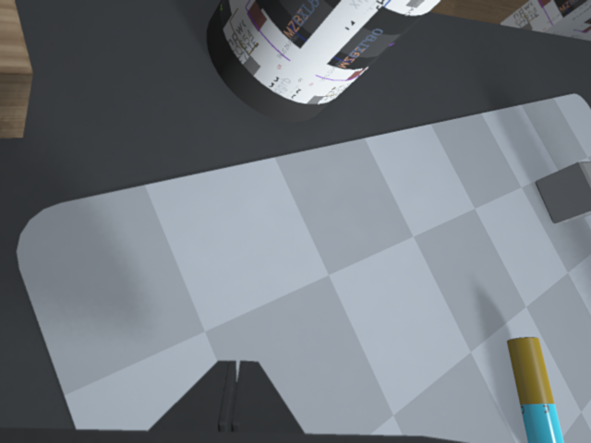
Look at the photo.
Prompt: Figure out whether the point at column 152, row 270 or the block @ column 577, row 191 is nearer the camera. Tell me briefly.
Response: Should be the point at column 152, row 270.

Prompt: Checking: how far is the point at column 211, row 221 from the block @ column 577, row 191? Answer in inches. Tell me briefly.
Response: Approximately 9.4 inches.

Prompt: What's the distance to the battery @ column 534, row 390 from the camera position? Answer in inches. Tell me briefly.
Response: I'd estimate 8.5 inches.

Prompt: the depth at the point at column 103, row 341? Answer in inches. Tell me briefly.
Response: 5.3 inches.

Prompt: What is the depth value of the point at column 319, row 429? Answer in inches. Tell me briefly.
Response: Somewhere near 6.4 inches.

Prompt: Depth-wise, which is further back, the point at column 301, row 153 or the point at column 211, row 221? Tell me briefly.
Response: The point at column 301, row 153, I'd say.

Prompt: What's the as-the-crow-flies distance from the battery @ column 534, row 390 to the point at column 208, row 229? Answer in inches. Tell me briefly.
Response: Estimated: 6.6 inches.

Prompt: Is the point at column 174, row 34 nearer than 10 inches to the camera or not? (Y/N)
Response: Y

